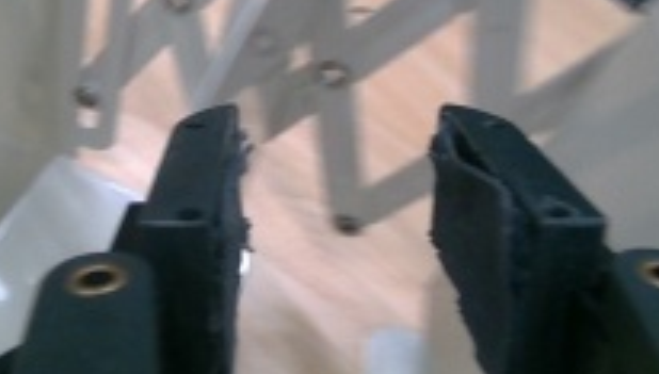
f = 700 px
> Find the depth of point (190, 362). Round it.
8 cm
> Figure out whether point (427, 62) or point (395, 353) is nearer the camera.
point (395, 353)
> Based on this photo, what's the distance between point (84, 193) and point (417, 119)? Round it.
16 cm
> For this image, is point (347, 142) less than 30 cm away from the camera?
yes
